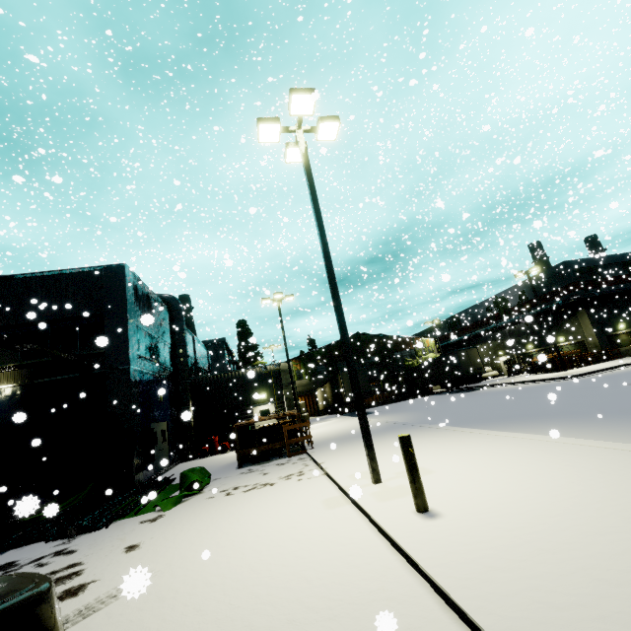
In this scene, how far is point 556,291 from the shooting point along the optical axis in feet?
116

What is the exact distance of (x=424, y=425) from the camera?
13.6m

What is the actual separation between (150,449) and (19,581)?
14.0m

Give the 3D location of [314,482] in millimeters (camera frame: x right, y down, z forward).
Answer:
(-41, 4598, 8680)

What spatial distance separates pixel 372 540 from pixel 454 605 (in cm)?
189

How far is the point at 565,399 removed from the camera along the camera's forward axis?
1476cm

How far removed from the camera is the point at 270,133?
9242 millimetres

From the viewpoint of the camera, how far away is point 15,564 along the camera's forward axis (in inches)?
273

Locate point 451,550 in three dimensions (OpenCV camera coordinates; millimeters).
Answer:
(1619, 2808, 3768)

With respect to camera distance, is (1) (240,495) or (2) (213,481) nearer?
(1) (240,495)

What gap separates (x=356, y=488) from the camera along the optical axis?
3264 millimetres

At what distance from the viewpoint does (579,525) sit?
3.74 m

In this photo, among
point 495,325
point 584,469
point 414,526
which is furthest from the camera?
point 495,325

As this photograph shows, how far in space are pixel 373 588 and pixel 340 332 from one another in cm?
499

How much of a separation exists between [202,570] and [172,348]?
19.3 meters

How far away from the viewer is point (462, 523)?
4375 mm

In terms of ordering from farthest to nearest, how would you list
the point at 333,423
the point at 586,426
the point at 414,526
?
the point at 333,423, the point at 586,426, the point at 414,526

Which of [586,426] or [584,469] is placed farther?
[586,426]

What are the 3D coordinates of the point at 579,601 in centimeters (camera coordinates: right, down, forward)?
(221, 240, 265)

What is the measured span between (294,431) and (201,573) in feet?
39.5

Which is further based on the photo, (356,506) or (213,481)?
(213,481)

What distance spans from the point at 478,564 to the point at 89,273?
17.8 metres

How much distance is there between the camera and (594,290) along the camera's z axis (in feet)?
111
